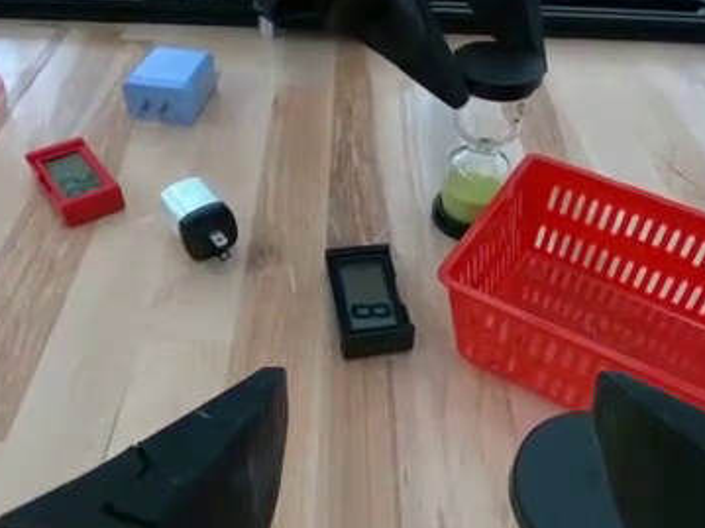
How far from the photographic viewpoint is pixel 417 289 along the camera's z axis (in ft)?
1.11

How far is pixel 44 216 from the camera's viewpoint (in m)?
0.37

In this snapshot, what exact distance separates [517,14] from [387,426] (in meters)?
0.21

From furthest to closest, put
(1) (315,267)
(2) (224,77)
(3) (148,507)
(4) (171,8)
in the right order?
(4) (171,8) → (2) (224,77) → (1) (315,267) → (3) (148,507)

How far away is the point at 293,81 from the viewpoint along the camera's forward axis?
0.49 meters

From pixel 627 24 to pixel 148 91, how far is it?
16.30 inches

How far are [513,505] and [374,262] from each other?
0.19m

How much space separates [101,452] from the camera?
26.8 centimetres

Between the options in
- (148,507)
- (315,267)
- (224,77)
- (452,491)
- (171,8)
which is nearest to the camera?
(148,507)

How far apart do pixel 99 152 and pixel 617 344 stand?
13.21 inches

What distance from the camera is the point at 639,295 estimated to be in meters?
0.34

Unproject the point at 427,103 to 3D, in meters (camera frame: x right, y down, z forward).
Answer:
(0.056, -0.119, 0.477)

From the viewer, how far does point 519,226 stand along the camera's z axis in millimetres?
342

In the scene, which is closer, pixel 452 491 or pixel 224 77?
pixel 452 491

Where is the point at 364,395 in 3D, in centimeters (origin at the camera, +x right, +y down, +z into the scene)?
(0.6, 6.0, 29.1)

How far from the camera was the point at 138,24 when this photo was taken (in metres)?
0.56

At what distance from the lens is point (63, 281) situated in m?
0.34

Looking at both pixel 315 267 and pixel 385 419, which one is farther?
pixel 315 267

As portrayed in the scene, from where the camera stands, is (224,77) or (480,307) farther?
(224,77)

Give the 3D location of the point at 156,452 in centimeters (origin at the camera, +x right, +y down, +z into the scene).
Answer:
(-2.3, 2.2, 7.4)

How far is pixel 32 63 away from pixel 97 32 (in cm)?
6.5

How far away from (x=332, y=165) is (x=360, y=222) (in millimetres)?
59

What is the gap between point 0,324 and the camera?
317mm
